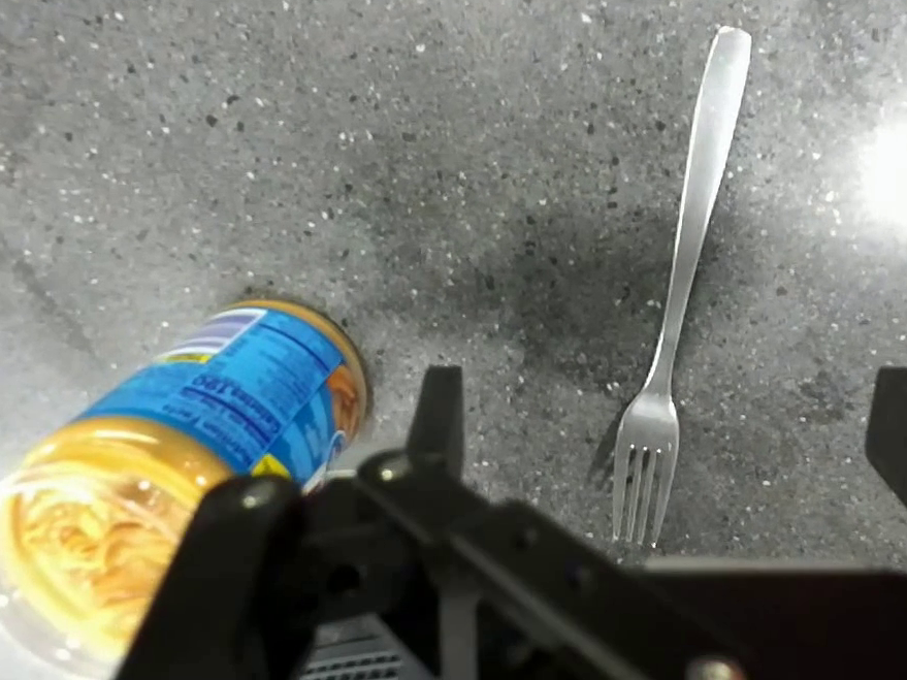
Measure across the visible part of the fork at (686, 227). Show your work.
True span ≈ 20.5 cm
Edge pixels: (629, 543), (723, 27)
Apparent span = √((723 - 629)² + (543 - 27)²) = 524 px
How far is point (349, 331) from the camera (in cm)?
30.6
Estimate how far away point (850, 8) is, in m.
0.241
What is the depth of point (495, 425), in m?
0.310
